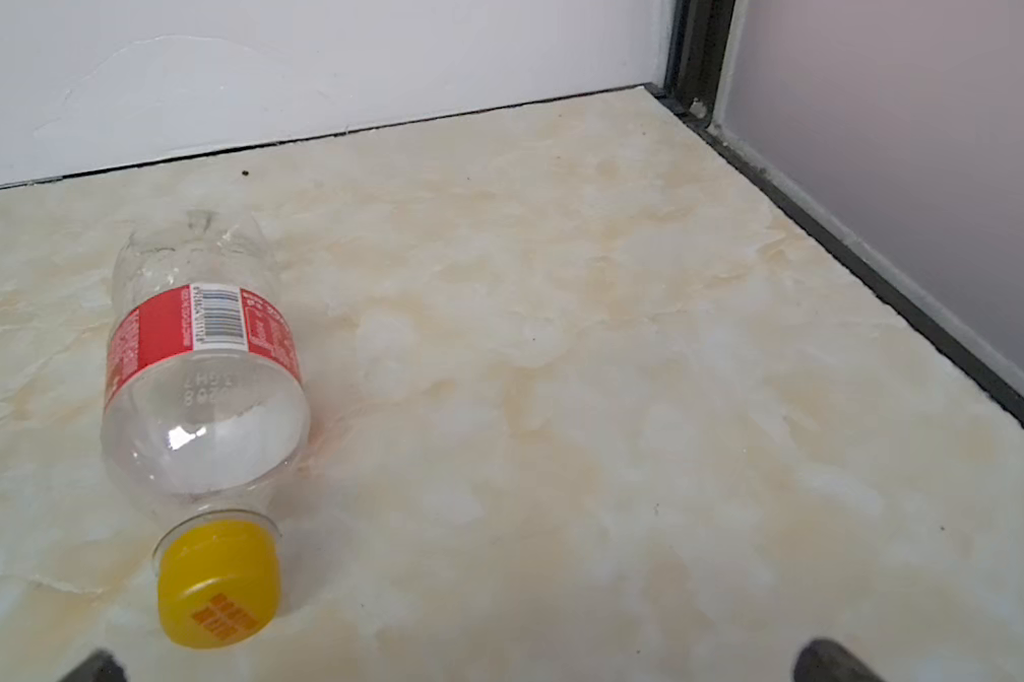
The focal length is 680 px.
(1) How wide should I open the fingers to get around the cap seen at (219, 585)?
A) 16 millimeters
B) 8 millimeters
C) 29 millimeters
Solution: C
